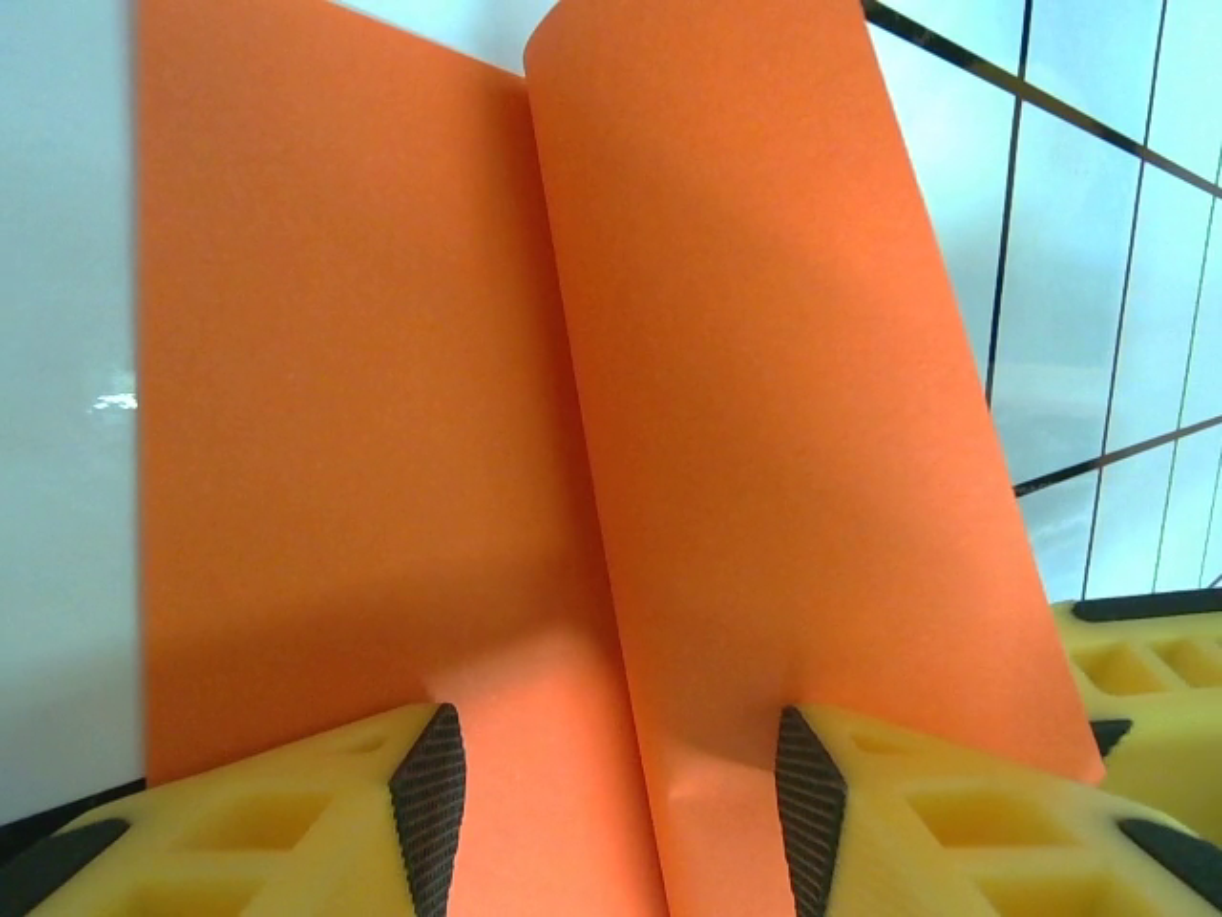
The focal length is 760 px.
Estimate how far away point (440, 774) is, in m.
0.086
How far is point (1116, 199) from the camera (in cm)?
22.9
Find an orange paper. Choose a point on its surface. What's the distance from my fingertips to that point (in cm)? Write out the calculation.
Where the fingertips would meet: pixel (618, 738), depth: about 9.4 cm
Orange paper: pixel (812, 526), depth: about 8.8 cm
Forward = object depth - fingertip depth = 8.8 - 9.4 = -0.6 cm
Right of the fingertips: about 2.2 cm
Down from the fingertips: about -2.7 cm
Straight-line distance = sqrt(forward^2 + right^2 + down^2) = sqrt((-0.6)^2 + 2.2^2 + (-2.7)^2) = 3.5 cm
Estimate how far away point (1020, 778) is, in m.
0.069
